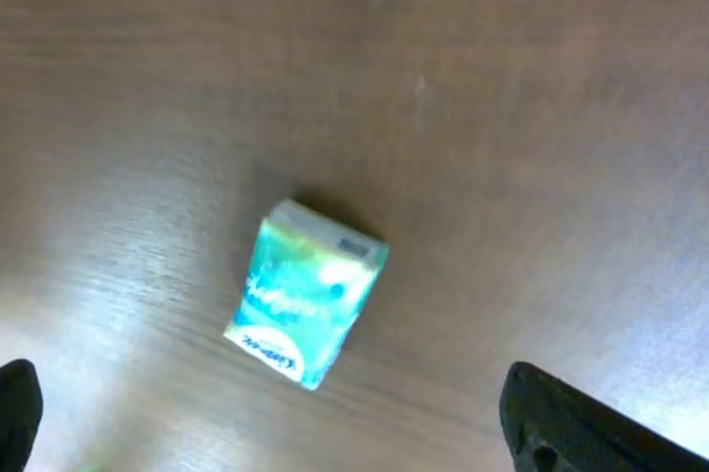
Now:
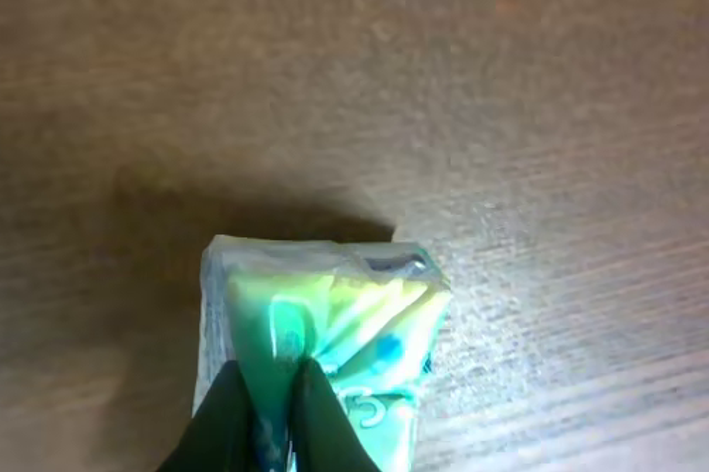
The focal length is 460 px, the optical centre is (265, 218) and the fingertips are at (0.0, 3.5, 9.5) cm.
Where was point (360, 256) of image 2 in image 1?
[344, 237]
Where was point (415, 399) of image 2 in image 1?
[347, 323]
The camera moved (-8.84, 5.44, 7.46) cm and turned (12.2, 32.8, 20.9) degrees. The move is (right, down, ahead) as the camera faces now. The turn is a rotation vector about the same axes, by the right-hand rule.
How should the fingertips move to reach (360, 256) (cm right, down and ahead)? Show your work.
Same point in image 1: (344, 237)
Lens distortion: small
With the camera's turn undone = (344, 237) rotated by (-12.2, -32.8, -20.9) degrees = (95, 362)
Parallax in x = 95 − 360 = -265 px
Pixels from centre = 95 − 265 = -170 px
Depth = (focal length × move right − pixels from centre × move ahead) ÷ parallax = (460 × (-8.84) − (-170) × 7.46) ÷ (-265) = (-4066.4 − (-1268.2)) ÷ (-265) = -2798.2 ÷ (-265) = 10.6 cm
Right of the camera = (x − centre x) × depth ÷ focal length = (360 − 265) × 10.6 ÷ 460 = 2.2 cm
Down from the camera = (y − centre y) × depth ÷ focal length = (256 − 218) × 10.6 ÷ 460 = 0.9 cm
Offset = (right, down, depth) − fingertips = (2.2, 0.9, 10.6) − (0.0, 3.5, 9.5) = (2.2, -2.6, 1.1) cm
Between the fingers? no
